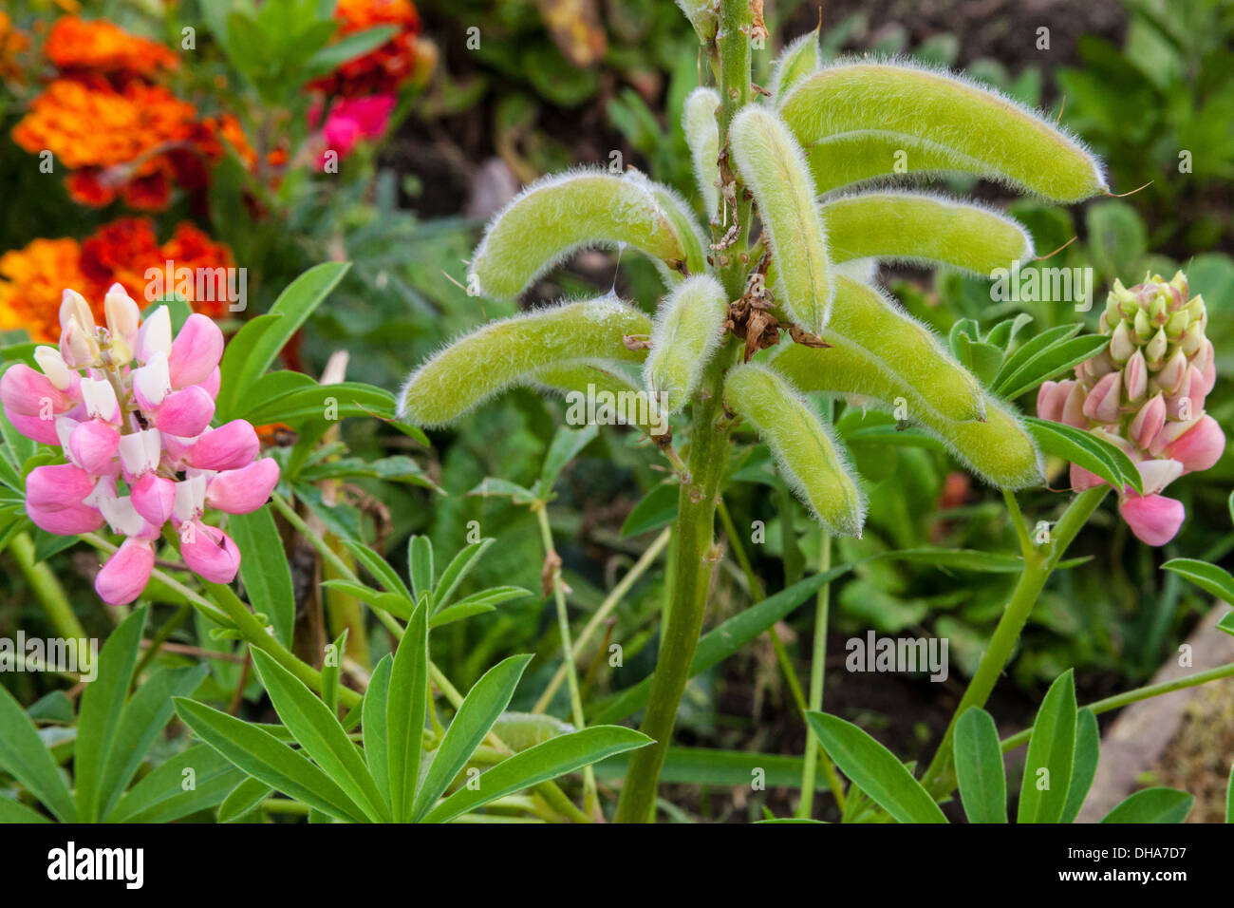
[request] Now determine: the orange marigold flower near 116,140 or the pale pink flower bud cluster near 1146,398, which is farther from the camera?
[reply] The orange marigold flower.
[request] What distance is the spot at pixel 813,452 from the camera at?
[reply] Approx. 24.4 centimetres.
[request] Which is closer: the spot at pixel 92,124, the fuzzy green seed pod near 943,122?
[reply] The fuzzy green seed pod near 943,122.
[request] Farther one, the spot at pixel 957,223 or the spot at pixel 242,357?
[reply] The spot at pixel 242,357.
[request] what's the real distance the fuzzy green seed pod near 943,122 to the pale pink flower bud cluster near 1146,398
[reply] Approx. 6.4 centimetres.
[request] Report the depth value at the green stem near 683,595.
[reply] Approx. 26.8 centimetres.
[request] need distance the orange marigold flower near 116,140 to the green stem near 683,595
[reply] Approx. 22.9 centimetres.
